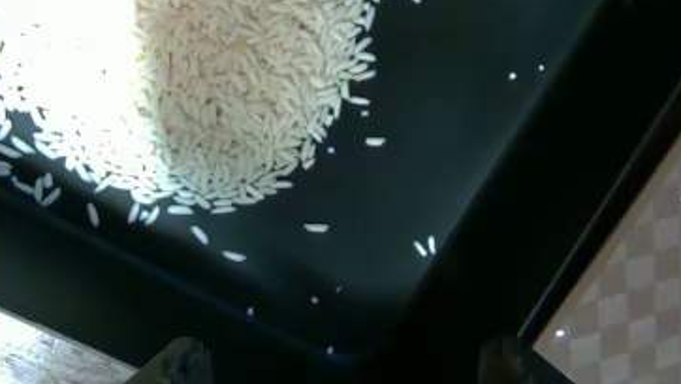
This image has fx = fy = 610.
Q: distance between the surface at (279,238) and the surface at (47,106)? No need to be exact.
approx. 7 centimetres
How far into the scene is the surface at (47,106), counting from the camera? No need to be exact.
approx. 16 centimetres
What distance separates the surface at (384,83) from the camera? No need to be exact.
approx. 18 centimetres
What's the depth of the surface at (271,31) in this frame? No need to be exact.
approx. 17 centimetres
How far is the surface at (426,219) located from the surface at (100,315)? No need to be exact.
approx. 10 centimetres
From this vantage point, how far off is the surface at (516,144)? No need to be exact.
approx. 20 centimetres
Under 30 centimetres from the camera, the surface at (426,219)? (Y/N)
Y
